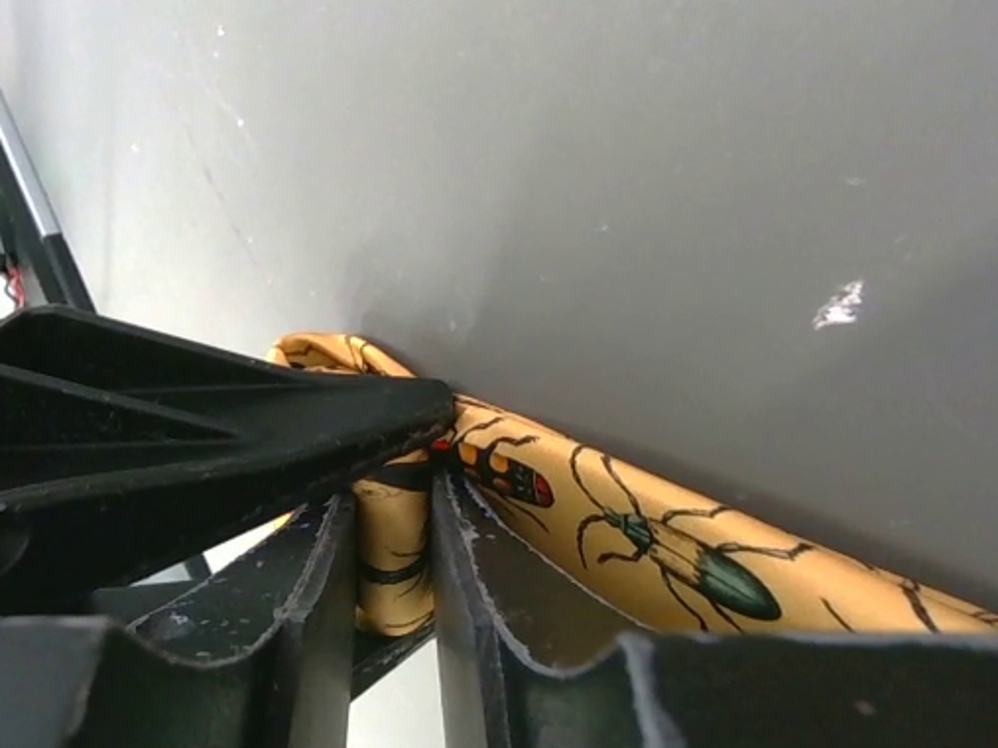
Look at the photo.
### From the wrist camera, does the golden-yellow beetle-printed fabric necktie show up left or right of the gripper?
right

